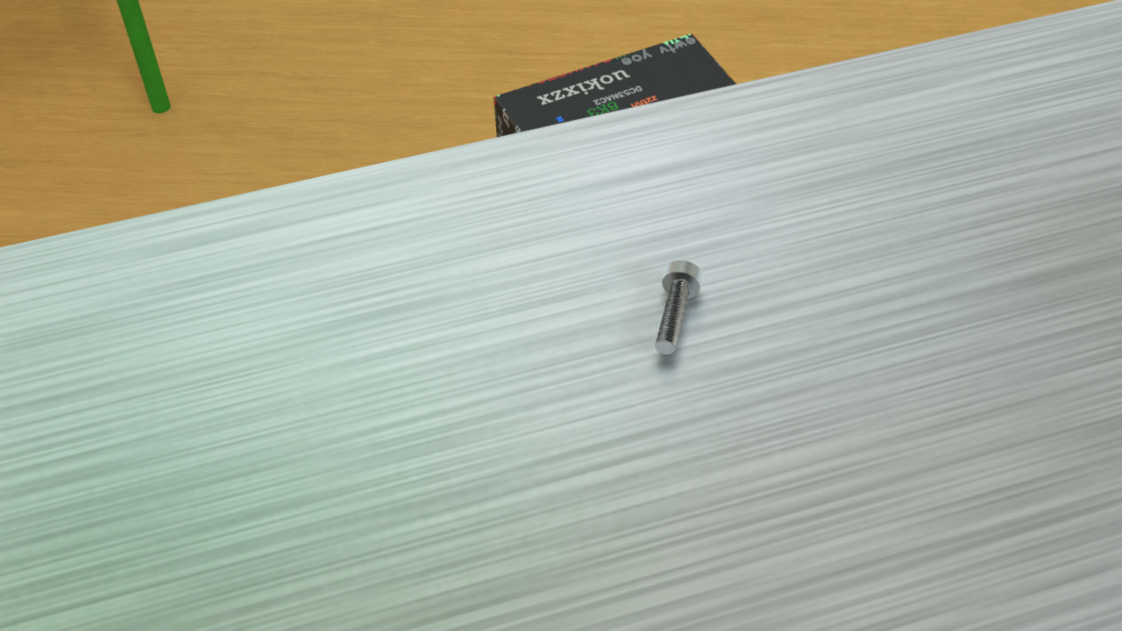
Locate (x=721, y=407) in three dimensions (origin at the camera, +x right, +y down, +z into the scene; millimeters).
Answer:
(30, 17, 251)

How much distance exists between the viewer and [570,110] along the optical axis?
39.1 centimetres

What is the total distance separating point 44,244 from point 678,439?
139 mm

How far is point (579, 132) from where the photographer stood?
0.992 ft

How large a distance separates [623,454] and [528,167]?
7.8 centimetres

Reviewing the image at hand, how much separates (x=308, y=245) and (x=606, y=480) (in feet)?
0.277

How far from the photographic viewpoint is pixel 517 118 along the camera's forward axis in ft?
1.277

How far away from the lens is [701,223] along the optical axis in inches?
11.12

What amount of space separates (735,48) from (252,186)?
754 mm

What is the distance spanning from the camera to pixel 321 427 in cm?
25.0

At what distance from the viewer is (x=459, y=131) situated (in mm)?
1963

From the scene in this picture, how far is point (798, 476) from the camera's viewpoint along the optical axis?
0.789 ft

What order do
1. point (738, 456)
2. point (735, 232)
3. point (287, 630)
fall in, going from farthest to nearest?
point (735, 232), point (738, 456), point (287, 630)

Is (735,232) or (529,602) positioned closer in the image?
(529,602)

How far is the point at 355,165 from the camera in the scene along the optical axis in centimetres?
192.0

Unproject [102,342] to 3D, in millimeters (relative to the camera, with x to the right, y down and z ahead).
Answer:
(-89, 5, 265)

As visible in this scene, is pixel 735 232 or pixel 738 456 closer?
pixel 738 456
